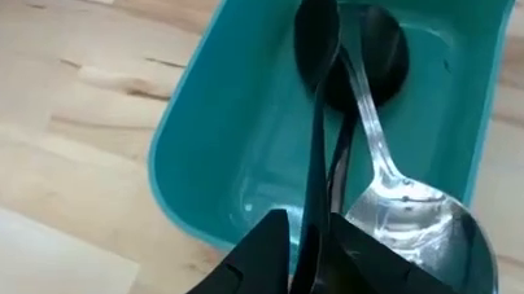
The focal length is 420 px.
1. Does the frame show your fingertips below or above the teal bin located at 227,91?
below
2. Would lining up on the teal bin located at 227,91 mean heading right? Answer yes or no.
no
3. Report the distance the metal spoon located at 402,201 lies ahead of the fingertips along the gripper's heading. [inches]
0.3 inches
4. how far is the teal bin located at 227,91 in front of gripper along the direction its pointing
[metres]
0.072 metres
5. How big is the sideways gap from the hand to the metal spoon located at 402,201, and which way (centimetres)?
right 2.7 centimetres
